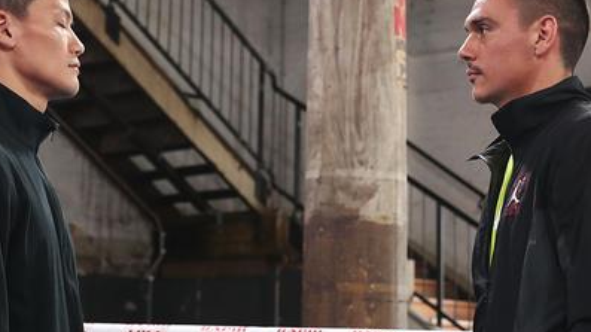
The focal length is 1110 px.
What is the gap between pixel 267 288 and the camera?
8173mm

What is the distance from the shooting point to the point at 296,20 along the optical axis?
1114 centimetres

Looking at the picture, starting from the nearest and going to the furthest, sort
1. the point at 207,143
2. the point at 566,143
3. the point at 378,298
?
the point at 566,143 → the point at 378,298 → the point at 207,143

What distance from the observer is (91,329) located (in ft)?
11.2

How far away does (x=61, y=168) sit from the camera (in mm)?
9371

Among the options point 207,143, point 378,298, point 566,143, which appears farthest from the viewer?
point 207,143

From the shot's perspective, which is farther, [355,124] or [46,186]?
[355,124]

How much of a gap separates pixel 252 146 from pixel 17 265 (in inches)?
353

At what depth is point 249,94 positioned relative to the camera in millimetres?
10778

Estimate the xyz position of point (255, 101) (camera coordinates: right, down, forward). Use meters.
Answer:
(-0.39, -0.62, 10.80)

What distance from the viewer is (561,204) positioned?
183cm

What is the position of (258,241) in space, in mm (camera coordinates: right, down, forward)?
(-300, 612, 8928)

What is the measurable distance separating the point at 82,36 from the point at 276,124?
334 centimetres

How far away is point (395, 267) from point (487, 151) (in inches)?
104

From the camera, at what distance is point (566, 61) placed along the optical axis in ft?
6.83

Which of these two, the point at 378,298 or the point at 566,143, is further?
the point at 378,298

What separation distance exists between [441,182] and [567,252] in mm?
8491

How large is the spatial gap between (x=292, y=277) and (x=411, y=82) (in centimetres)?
312

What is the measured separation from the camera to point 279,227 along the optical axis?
8.83m

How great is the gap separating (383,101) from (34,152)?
2.92 m

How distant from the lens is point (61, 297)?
1.90 metres

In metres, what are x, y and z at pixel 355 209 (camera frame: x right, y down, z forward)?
(0.26, 0.19, 4.77)

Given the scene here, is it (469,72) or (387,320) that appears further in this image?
(387,320)
